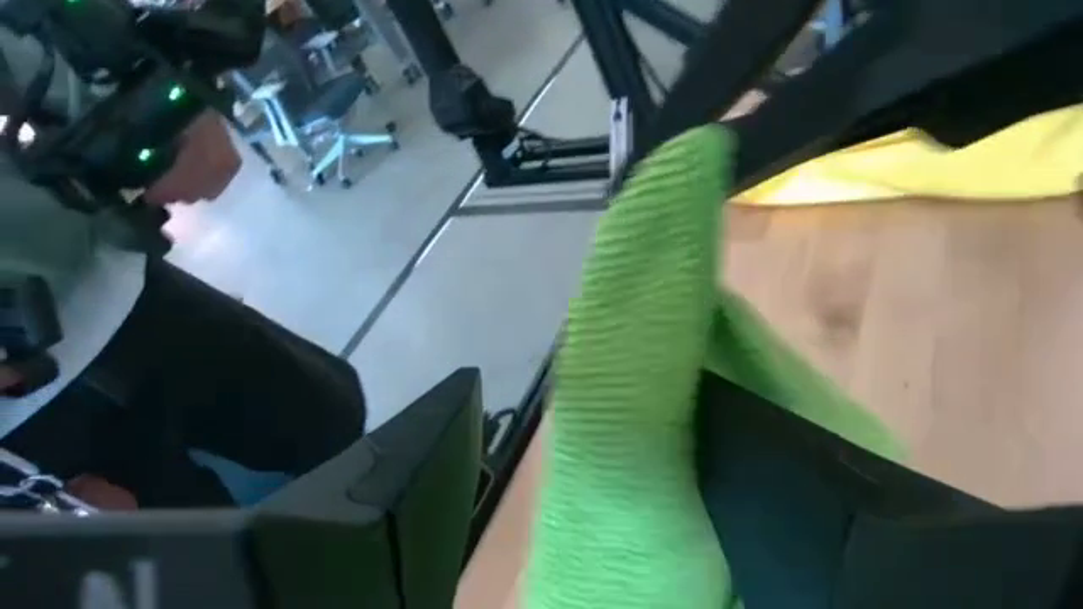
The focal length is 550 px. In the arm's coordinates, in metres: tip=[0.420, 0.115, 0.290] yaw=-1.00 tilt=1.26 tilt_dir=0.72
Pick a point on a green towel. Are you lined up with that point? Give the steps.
Green towel: pixel (679, 220)
Going straight down, the gripper lands at: (590, 394)
Error right in the image ≈ 0.028 m
Error up in the image ≈ 0.008 m
Image right, in the arm's axes = (cos(yaw), sin(yaw)) = (cos(-1.00), sin(-1.00)) = (0.540, -0.841)
Image up, in the arm's axes = (-sin(yaw), cos(yaw)) = (0.841, 0.540)
Move = error right × image right + error up × image up = 0.028 × (0.540, -0.841) + 0.008 × (0.841, 0.540) = (0.022, -0.019) m
New position = tip + move = (0.420, 0.115) + (0.022, -0.019) = (0.442, 0.096) m
Length of the move = √(0.022² + (-0.019)²) = 0.029 m
Lined up (within 0.02 m)? 0.029 ≥ 0.02, so no
